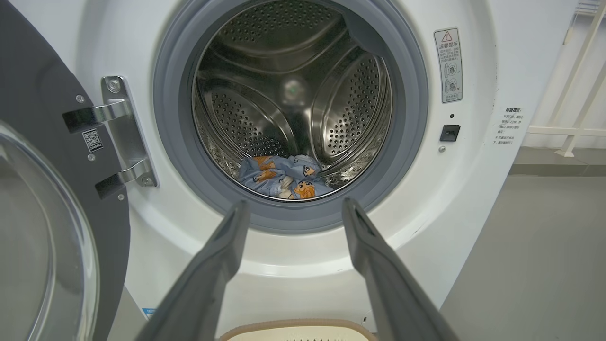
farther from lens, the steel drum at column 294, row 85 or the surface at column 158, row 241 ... The steel drum at column 294, row 85.
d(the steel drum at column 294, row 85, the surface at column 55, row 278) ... 532 mm.
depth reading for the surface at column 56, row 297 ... 184 mm.
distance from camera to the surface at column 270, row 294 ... 391 mm.
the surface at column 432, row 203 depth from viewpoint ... 330 mm.
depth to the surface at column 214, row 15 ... 218 mm.
